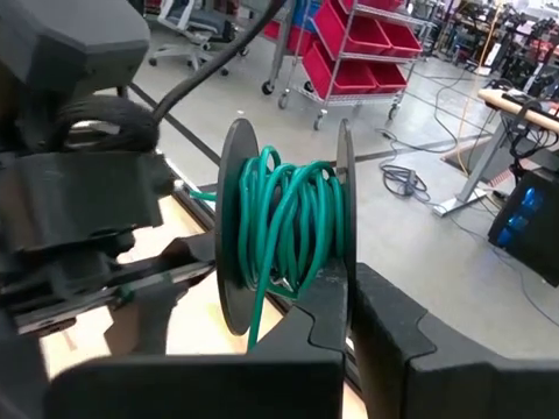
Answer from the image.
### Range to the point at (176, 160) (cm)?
213.3

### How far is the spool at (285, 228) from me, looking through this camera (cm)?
11.4

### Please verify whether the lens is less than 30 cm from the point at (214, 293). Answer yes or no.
No.

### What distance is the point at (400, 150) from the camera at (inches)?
118.6

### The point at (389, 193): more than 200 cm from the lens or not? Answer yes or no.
Yes.

